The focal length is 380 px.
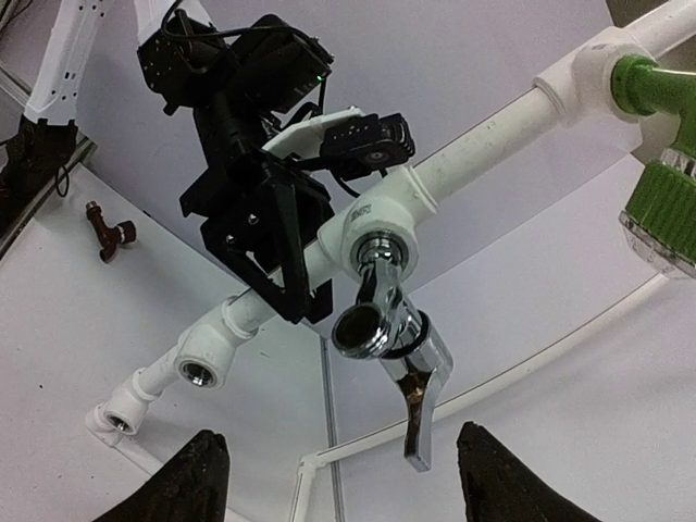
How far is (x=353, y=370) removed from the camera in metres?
0.881

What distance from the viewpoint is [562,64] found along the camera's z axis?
0.151 metres

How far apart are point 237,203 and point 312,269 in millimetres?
60

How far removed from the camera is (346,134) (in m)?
0.211

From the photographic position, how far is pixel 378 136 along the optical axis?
0.659ft

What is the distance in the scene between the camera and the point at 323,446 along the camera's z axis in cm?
72.4

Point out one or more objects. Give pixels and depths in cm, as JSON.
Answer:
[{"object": "chrome faucet", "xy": [383, 327], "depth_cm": 11.7}]

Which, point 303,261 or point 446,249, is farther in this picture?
point 446,249

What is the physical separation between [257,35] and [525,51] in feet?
1.754

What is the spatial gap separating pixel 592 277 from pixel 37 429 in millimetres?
927

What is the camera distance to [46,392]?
1.137 feet

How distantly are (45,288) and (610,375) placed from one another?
2.931 feet

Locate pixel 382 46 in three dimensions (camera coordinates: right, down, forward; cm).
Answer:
(6.8, -34.8, 53.6)

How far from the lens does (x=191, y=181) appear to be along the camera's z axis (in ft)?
2.179

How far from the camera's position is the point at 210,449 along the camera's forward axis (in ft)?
0.254

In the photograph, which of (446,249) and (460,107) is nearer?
(460,107)

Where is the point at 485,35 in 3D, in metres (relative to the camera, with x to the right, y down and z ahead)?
(0.246, -0.383, 0.523)

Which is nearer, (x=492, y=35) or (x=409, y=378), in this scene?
(x=409, y=378)
